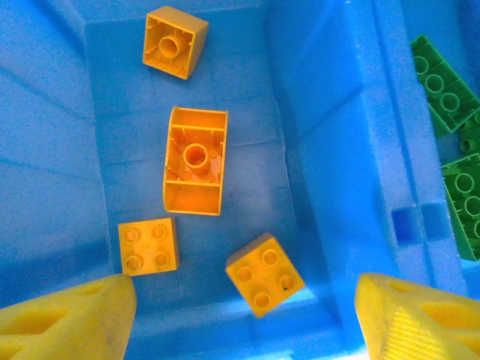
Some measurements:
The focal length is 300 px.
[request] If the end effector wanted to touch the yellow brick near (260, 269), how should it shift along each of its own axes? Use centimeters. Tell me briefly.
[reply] Move 0.9 cm right, 4.2 cm down and 5.4 cm forward.
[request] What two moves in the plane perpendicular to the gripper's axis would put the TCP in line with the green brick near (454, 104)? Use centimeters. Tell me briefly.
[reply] Shift 14.1 cm right and 3.3 cm up.
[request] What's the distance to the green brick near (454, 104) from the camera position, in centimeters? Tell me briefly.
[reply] 19.5 cm or so.
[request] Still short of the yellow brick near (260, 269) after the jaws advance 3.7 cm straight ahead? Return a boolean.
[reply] True
